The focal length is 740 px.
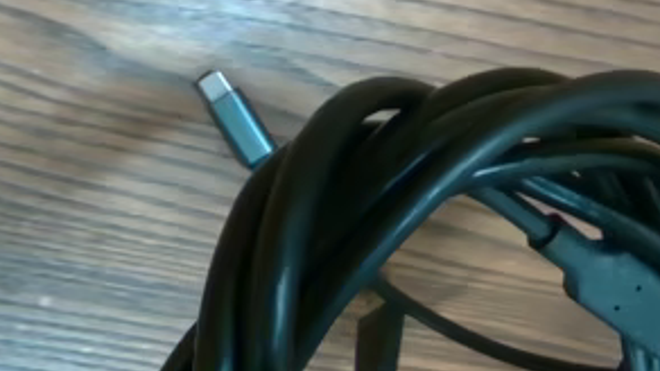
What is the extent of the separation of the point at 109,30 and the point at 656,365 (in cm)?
15.3

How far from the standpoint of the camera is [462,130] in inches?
3.87

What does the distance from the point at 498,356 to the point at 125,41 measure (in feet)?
0.536

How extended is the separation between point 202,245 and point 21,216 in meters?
0.053

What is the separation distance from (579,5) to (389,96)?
0.166 meters

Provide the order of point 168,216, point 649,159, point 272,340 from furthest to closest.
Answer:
1. point 168,216
2. point 649,159
3. point 272,340

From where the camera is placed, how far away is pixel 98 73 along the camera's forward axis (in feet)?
0.652

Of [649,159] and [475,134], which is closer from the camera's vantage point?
[475,134]

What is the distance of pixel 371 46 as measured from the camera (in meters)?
0.224

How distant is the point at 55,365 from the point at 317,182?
0.502 ft

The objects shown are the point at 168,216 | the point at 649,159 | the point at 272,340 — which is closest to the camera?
the point at 272,340

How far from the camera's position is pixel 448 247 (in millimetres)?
246

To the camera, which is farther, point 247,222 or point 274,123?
point 274,123

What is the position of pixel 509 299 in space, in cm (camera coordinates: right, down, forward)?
(6.0, 3.9, 25.9)

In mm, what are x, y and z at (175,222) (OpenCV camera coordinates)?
(-46, 11, 214)

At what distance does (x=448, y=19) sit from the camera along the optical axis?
0.756ft

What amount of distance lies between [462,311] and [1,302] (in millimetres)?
147

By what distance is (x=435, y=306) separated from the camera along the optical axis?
25.0 centimetres

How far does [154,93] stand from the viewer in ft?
0.672

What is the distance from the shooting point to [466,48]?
0.770 ft

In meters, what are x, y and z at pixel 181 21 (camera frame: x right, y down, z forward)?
(-0.042, -0.046, 0.203)

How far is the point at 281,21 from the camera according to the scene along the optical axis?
21.3cm

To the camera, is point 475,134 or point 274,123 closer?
point 475,134
